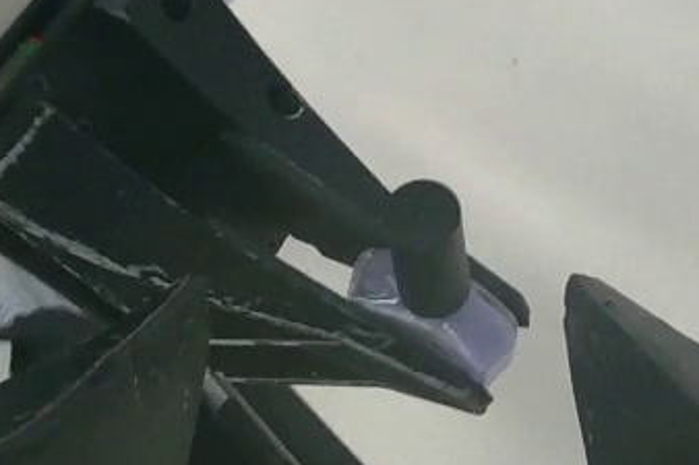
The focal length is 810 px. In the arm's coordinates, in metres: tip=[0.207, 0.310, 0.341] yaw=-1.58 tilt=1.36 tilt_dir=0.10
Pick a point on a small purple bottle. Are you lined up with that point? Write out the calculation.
Small purple bottle: pixel (416, 282)
Going straight down, the gripper lands at: (477, 350)
Error right in the picture ≈ -0.007 m
Error up in the picture ≈ 0.012 m
Picture right, in the arm's axes = (cos(yaw), sin(yaw)) = (cos(-1.58), sin(-1.58)) = (-0.009, -1.000)
Picture up, in the arm's axes = (-sin(yaw), cos(yaw)) = (1.000, -0.009)
Move = error right × picture right + error up × picture up = -0.007 × (-0.009, -1.000) + 0.012 × (1.000, -0.009) = (0.012, 0.007) m
Target = tip + move = (0.207, 0.310) + (0.012, 0.007) = (0.219, 0.317) m
Length of the move = √(0.012² + 0.007²) = 0.014 m
Lined up (within 0.02 m)? 0.014 < 0.02, so yes
